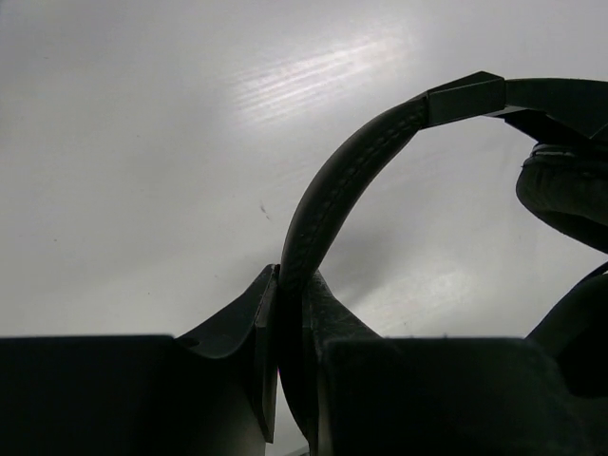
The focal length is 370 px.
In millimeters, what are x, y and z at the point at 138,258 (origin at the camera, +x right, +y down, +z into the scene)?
(-122, 18, 268)

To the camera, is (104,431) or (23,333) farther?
(23,333)

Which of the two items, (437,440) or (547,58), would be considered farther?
(547,58)

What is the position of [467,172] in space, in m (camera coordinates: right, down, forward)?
(0.130, -0.049, 0.299)

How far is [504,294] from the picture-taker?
1.027 ft

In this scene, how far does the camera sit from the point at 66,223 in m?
0.259

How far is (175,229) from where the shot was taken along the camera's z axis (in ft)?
0.886

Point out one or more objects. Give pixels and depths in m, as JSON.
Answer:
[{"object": "padded headband", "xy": [334, 185], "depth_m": 0.112}, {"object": "earcup", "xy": [570, 190], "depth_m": 0.122}]

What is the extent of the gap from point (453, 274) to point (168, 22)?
11.32 inches

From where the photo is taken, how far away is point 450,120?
0.369 feet

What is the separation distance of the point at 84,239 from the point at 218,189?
3.96 inches

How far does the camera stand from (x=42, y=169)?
0.254 m

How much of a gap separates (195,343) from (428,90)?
0.095 metres

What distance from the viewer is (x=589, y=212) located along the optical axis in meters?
0.121

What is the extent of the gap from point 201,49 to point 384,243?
197 mm

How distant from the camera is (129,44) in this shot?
0.256 m

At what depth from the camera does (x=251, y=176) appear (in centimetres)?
27.5

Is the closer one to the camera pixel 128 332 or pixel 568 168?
pixel 568 168
